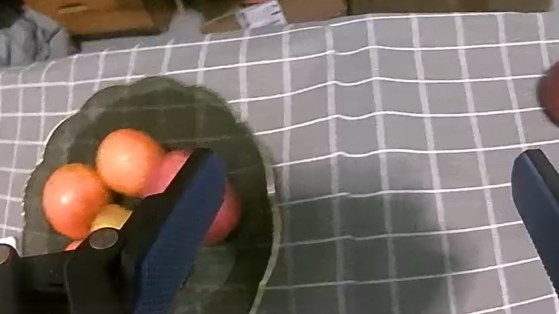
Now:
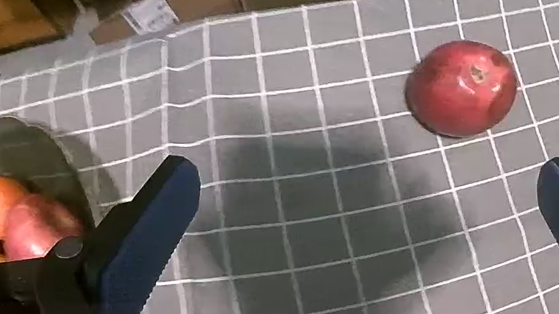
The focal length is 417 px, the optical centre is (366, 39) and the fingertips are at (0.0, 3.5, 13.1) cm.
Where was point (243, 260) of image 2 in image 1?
[402, 220]
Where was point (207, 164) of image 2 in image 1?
[372, 135]
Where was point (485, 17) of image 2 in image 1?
out of view
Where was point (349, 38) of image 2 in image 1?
[493, 43]
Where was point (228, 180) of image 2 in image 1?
[392, 149]
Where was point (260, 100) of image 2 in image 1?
[419, 86]
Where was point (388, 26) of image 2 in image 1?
[524, 37]
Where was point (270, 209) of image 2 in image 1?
[427, 178]
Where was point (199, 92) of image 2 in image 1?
[365, 74]
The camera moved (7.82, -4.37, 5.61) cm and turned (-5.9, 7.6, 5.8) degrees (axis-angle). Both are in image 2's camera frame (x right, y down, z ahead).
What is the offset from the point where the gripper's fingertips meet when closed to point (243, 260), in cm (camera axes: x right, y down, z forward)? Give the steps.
In image 1: (402, 220)
Lens distortion: too large to triangulate
Depth ≈ 23.3 cm
Right of the camera ≈ -7.9 cm
Down from the camera ≈ 14.3 cm
From the fingertips = (right, down, depth) - fingertips = (-7.9, 14.3, 23.3) - (0.0, 3.5, 13.1) = (-7.9, 10.8, 10.2) cm
Between the fingers? no
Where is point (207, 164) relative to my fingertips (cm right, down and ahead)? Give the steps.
In image 1: (372, 135)
Lens distortion: too large to triangulate
Depth ≈ 26.4 cm
Right of the camera ≈ -11.0 cm
Down from the camera ≈ 8.6 cm
From the fingertips = (right, down, depth) - fingertips = (-11.0, 8.6, 26.4) - (0.0, 3.5, 13.1) = (-11.0, 5.1, 13.3) cm
Between the fingers? no
